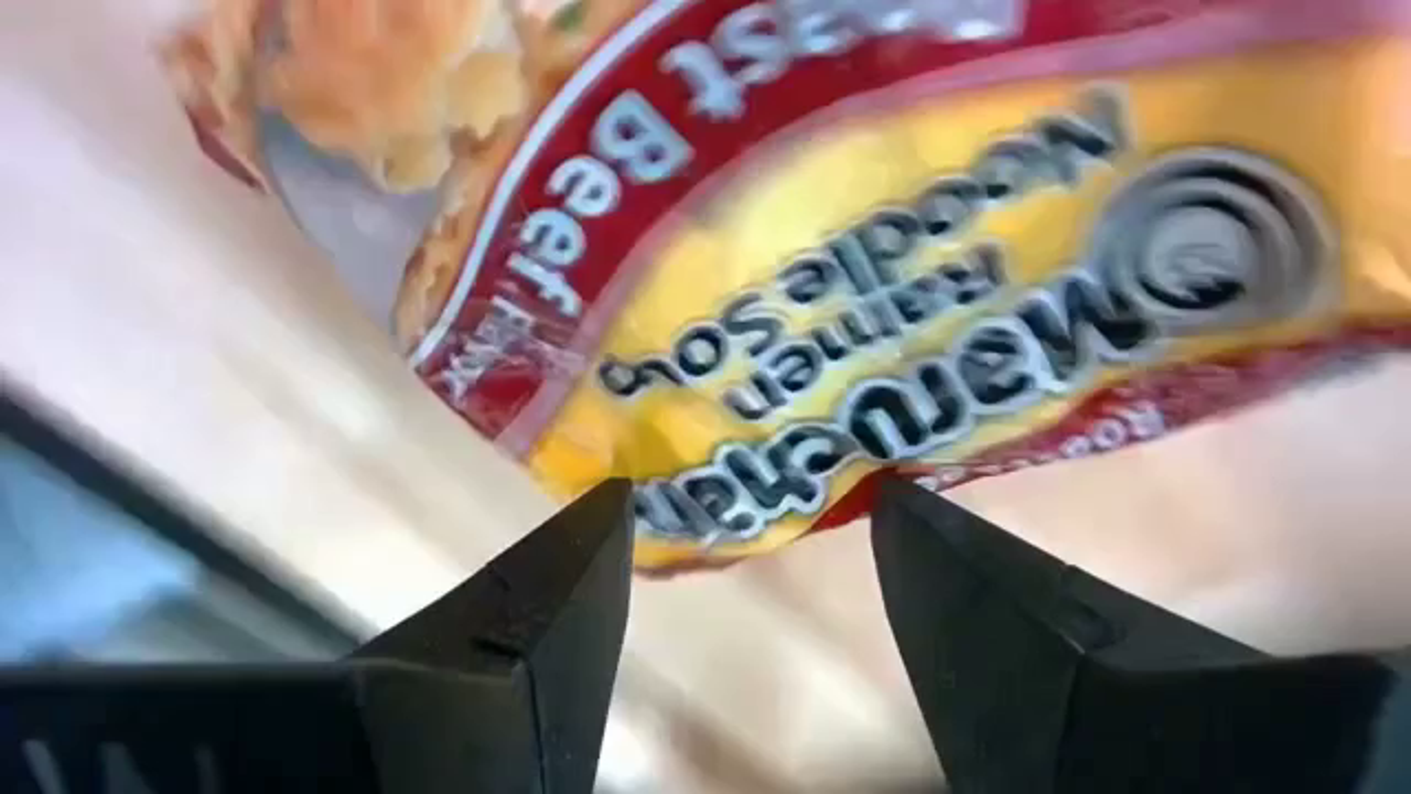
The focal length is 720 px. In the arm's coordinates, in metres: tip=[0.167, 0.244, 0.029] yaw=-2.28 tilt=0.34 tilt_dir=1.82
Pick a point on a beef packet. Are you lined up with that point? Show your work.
Beef packet: at (885, 243)
Where the gripper would land: (774, 518)
Offset right in the picture ≈ 0.010 m
Offset up in the picture ≈ 0.045 m
Picture right, in the arm's axes = (cos(yaw), sin(yaw)) = (cos(-2.28), sin(-2.28)) = (-0.651, -0.759)
Picture up, in the arm's axes = (-sin(yaw), cos(yaw)) = (0.759, -0.651)
Move = offset right · picture right + offset up · picture up = 0.010 · (-0.651, -0.759) + 0.045 · (0.759, -0.651) = (0.028, -0.037) m
New position = tip + move = (0.167, 0.244) + (0.028, -0.037) = (0.195, 0.207) m
Length of the move = √(0.028² + (-0.037)²) = 0.046 m
Lined up (within 0.02 m)? 0.046 ≥ 0.02, so no
